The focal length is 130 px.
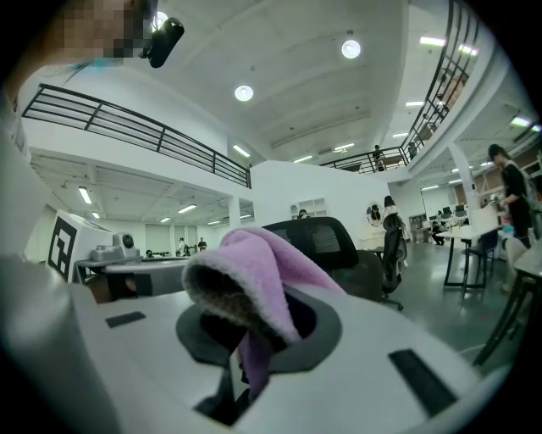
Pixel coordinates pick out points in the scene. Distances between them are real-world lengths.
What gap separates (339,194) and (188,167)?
3.470 m

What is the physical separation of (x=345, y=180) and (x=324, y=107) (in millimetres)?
3769

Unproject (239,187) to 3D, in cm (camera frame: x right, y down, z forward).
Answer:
(-79.3, -87.2, 371.3)

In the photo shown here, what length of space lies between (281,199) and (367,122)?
225.07 inches

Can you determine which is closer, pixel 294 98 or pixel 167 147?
pixel 167 147

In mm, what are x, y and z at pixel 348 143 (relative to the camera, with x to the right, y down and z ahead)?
(4538, -4039, 5777)

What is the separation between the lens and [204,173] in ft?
8.859

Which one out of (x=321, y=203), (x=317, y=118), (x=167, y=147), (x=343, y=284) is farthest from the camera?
(x=317, y=118)

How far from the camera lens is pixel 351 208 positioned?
2688 millimetres

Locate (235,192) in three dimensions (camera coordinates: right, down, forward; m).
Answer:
(-0.875, -0.687, 3.541)

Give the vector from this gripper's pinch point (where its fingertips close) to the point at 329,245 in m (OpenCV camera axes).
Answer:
(0.184, 0.025, 0.223)

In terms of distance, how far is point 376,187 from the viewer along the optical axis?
248.3 cm

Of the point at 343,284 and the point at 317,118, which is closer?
the point at 343,284

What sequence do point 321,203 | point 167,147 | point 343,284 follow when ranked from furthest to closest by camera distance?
point 321,203 → point 167,147 → point 343,284

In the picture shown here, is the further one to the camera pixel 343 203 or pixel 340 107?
pixel 340 107

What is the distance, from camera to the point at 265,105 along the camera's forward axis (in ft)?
13.420

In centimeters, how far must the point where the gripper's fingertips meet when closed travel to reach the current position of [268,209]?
376.2

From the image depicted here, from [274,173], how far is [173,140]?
9.382 ft

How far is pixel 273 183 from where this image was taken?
12.576ft

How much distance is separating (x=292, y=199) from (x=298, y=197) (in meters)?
0.174

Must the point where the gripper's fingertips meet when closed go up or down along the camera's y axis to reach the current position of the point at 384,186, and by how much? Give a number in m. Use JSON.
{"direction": "up", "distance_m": 0.783}

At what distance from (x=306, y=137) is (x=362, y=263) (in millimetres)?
7103

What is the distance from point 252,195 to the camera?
4.236 m

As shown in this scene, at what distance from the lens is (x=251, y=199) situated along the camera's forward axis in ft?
13.618

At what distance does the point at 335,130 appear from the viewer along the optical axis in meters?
5.046

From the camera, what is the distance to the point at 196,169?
2.511 metres

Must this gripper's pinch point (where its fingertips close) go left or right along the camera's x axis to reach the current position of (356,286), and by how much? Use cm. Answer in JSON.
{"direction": "right", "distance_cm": 25.7}
